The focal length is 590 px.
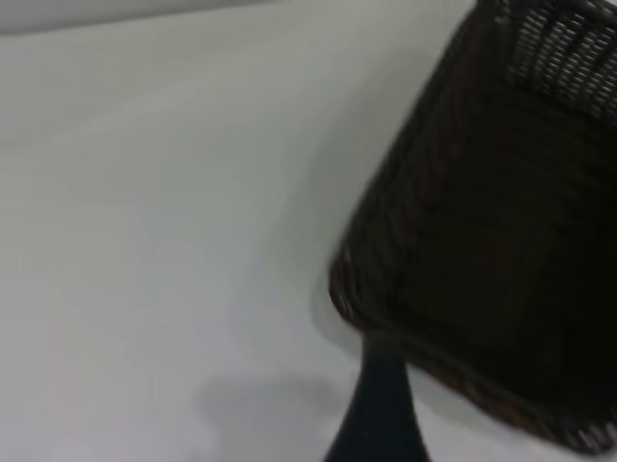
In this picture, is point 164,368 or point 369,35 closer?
point 164,368

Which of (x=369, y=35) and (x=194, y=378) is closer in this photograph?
(x=194, y=378)

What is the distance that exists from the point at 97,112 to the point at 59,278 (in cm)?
15.1

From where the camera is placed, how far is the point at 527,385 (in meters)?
0.448

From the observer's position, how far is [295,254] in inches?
19.11

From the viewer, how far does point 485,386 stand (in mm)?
348

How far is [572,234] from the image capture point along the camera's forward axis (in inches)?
19.14

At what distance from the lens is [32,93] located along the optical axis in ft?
1.721

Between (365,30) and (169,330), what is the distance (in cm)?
32.3

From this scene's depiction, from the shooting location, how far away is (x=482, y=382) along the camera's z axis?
35.0 cm

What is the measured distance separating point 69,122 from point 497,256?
0.381m

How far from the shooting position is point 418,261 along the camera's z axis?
0.476 m

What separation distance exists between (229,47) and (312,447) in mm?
354

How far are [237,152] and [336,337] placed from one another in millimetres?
181

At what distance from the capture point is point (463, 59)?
43.2cm

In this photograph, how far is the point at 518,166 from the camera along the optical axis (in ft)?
1.655

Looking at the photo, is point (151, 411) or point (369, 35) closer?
point (151, 411)

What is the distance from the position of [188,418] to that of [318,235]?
0.574 ft

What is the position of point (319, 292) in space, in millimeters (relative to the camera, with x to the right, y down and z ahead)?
(4, 44, 476)

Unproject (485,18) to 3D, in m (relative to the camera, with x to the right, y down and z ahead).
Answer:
(0.127, -0.164, 0.443)

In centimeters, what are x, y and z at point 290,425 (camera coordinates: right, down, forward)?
(-1.8, 14.2, 44.6)
